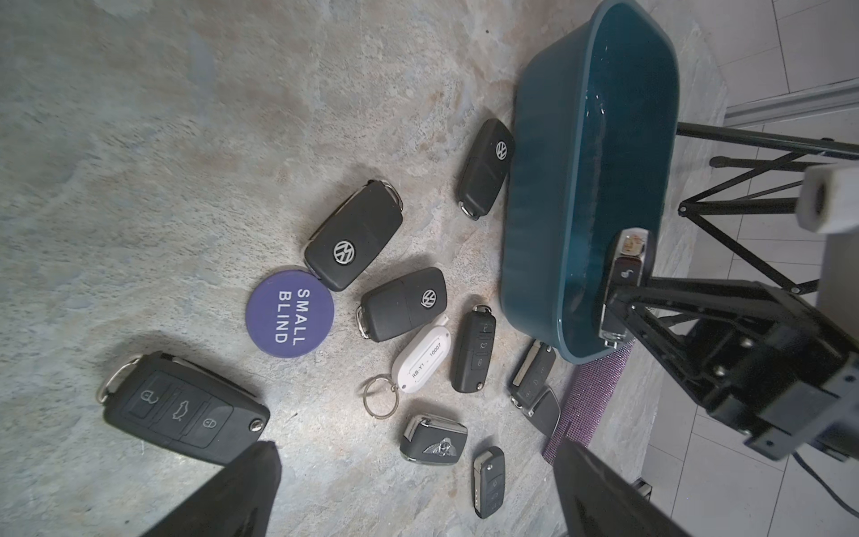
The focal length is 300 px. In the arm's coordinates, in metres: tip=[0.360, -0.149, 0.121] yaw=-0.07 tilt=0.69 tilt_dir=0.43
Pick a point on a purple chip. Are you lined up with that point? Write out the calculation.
Purple chip: pixel (289, 311)
Where the gripper would land if lowered straight down: (315, 347)
Error right in the picture ≈ -0.014 m
Error up in the picture ≈ 0.023 m
Picture right, in the arm's axes = (cos(yaw), sin(yaw)) = (cos(-0.07), sin(-0.07)) = (0.998, -0.070)
Picture up, in the arm's axes = (-sin(yaw), cos(yaw)) = (0.070, 0.998)
Move = error right × picture right + error up × picture up = -0.014 × (0.998, -0.070) + 0.023 × (0.070, 0.998) = (-0.012, 0.024) m
New position = tip + move = (0.360, -0.149) + (-0.012, 0.024) = (0.348, -0.125) m
Distance to move = √((-0.012)² + 0.024²) = 0.027 m
Lined up (within 0.02 m)? 0.027 ≥ 0.02, so no
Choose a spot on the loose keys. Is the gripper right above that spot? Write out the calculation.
Loose keys: pixel (352, 237)
Where the gripper would land if lowered straight down: (315, 347)
Error right in the picture ≈ 0.019 m
Error up in the picture ≈ 0.060 m
Picture right, in the arm's axes = (cos(yaw), sin(yaw)) = (cos(-0.07), sin(-0.07)) = (0.998, -0.070)
Picture up, in the arm's axes = (-sin(yaw), cos(yaw)) = (0.070, 0.998)
Move = error right × picture right + error up × picture up = 0.019 × (0.998, -0.070) + 0.060 × (0.070, 0.998) = (0.023, 0.059) m
New position = tip + move = (0.360, -0.149) + (0.023, 0.059) = (0.383, -0.090) m
Distance to move = √(0.023² + 0.059²) = 0.063 m
Lined up (within 0.02 m)? 0.063 ≥ 0.02, so no
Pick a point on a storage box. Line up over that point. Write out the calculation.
Storage box: pixel (539, 194)
Where the gripper would land if lowered straight down: (315, 347)
Error right in the picture ≈ 0.157 m
Error up in the picture ≈ 0.088 m
Picture right, in the arm's axes = (cos(yaw), sin(yaw)) = (cos(-0.07), sin(-0.07)) = (0.998, -0.070)
Picture up, in the arm's axes = (-sin(yaw), cos(yaw)) = (0.070, 0.998)
Move = error right × picture right + error up × picture up = 0.157 × (0.998, -0.070) + 0.088 × (0.070, 0.998) = (0.163, 0.077) m
New position = tip + move = (0.360, -0.149) + (0.163, 0.077) = (0.523, -0.072) m
Distance to move = √(0.163² + 0.077²) = 0.180 m
Already lined up (within 0.02 m)? 0.180 ≥ 0.02, so no
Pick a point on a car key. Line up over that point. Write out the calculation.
Car key: pixel (624, 279)
Where the gripper would land if lowered straight down: (315, 347)
Error right in the picture ≈ 0.219 m
Error up in the picture ≈ 0.028 m
Picture right, in the arm's axes = (cos(yaw), sin(yaw)) = (cos(-0.07), sin(-0.07)) = (0.998, -0.070)
Picture up, in the arm's axes = (-sin(yaw), cos(yaw)) = (0.070, 0.998)
Move = error right × picture right + error up × picture up = 0.219 × (0.998, -0.070) + 0.028 × (0.070, 0.998) = (0.221, 0.013) m
New position = tip + move = (0.360, -0.149) + (0.221, 0.013) = (0.581, -0.136) m
Distance to move = √(0.221² + 0.013²) = 0.221 m
Already lined up (within 0.02 m)? 0.221 ≥ 0.02, so no
